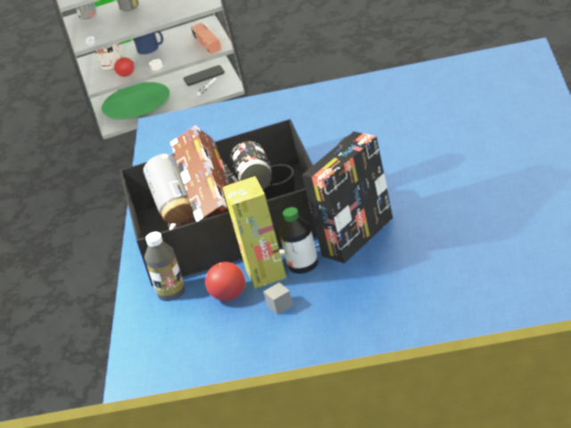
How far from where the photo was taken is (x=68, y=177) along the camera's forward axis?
4.446m

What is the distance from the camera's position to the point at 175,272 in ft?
8.856

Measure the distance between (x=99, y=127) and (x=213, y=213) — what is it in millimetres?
1927

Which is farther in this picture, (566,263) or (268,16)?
(268,16)

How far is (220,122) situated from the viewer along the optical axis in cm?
328.9

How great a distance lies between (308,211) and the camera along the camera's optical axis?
9.084ft

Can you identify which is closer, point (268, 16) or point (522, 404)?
point (522, 404)

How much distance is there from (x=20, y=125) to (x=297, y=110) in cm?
185.7

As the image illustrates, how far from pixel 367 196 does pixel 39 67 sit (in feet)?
9.133

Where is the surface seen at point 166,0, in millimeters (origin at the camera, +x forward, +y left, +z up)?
(4613, 414, 742)

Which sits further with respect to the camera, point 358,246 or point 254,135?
point 254,135

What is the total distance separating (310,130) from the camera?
3166 millimetres

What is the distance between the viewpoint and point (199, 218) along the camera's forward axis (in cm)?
274.5

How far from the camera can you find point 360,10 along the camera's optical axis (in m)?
5.019

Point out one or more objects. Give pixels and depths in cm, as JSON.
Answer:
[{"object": "box", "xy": [202, 172], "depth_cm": 278.9}]

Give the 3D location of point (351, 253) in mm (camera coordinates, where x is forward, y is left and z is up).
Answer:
(2715, -136, -81)

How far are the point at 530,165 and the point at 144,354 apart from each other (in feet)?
3.029

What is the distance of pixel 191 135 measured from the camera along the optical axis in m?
2.847
